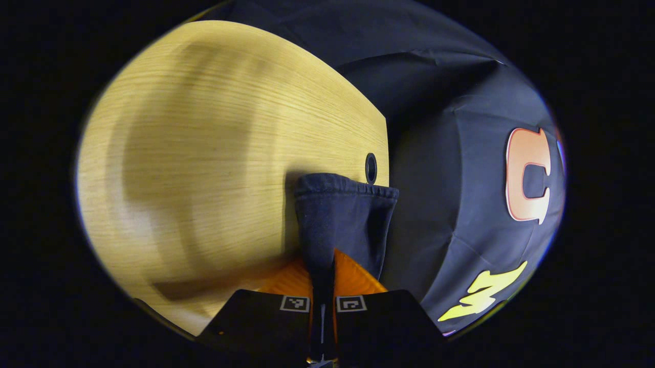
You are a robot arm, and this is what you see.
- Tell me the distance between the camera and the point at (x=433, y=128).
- 348 millimetres or so.
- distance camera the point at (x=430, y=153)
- Roughly 360 millimetres.
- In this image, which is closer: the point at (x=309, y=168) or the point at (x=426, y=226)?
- It's the point at (x=309, y=168).
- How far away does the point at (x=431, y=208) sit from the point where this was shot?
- Roughly 365 millimetres.
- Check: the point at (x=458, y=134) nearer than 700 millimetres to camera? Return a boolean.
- True
